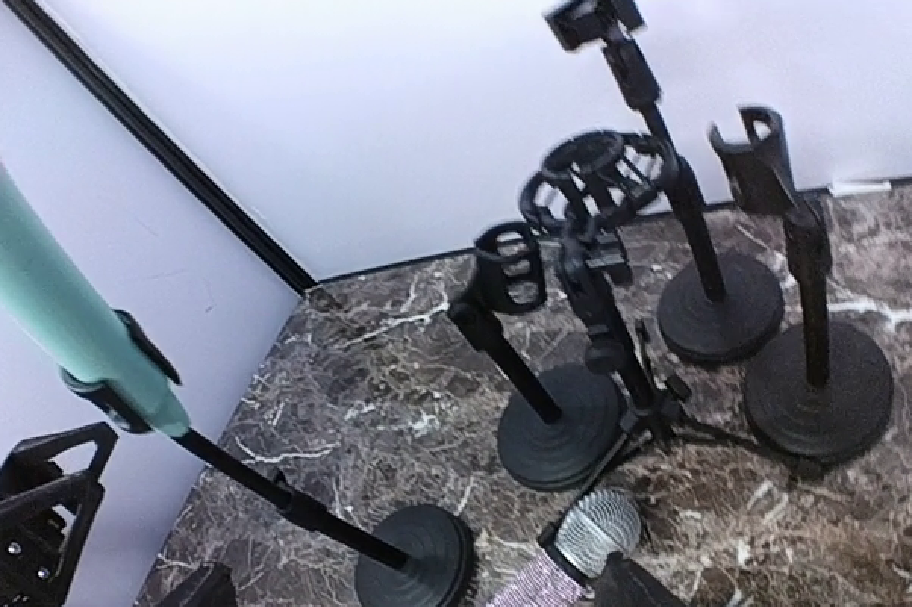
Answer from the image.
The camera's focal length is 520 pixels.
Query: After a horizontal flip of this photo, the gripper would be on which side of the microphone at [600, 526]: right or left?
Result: right
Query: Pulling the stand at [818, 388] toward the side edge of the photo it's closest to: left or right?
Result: right
